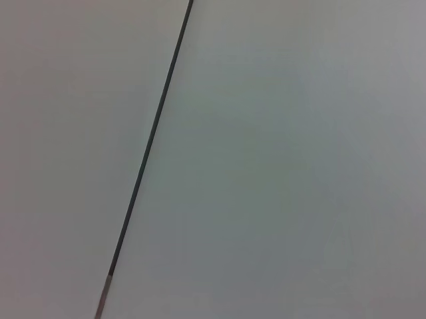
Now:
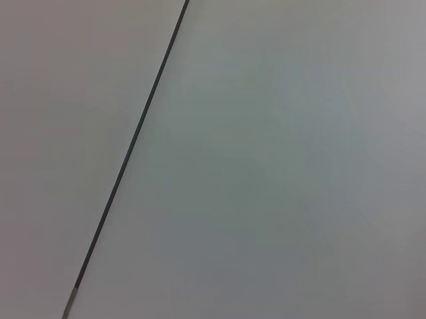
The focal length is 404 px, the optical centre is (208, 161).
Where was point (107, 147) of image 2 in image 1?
[132, 124]
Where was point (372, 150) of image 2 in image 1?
[423, 106]
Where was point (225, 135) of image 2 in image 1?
[258, 101]
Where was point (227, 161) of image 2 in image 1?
[263, 130]
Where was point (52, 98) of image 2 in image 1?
[69, 74]
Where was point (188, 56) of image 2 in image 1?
[211, 17]
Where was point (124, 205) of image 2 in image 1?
[156, 185]
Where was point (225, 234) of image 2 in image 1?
[267, 209]
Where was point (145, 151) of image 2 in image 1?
[173, 125]
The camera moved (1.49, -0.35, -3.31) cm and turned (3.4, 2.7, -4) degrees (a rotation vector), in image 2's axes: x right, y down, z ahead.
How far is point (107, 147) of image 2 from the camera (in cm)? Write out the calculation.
In image 1: (132, 124)
Lens distortion: small
With the camera's turn undone = (132, 124) rotated by (-3.4, -2.7, 4) degrees = (114, 142)
Parallax in x = 114 - 107 = 7 px, too small to triangulate
Estimated depth ≈ 37.7 cm
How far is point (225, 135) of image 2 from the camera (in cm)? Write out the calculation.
In image 1: (258, 101)
Lens distortion: small
With the camera's turn undone = (258, 101) rotated by (-3.4, -2.7, 4) degrees = (242, 128)
Parallax in x = 242 - 225 = 17 px
Pixels from centre = 242 - 208 = 34 px
Depth = (focal length · move right - pixels from centre · move ahead) / parallax = (404 · 1.49 - 34 · (-3.31)) / 17 = (601.96 - (-112.54)) / 17 = 714.5 / 17 = 42.0 cm
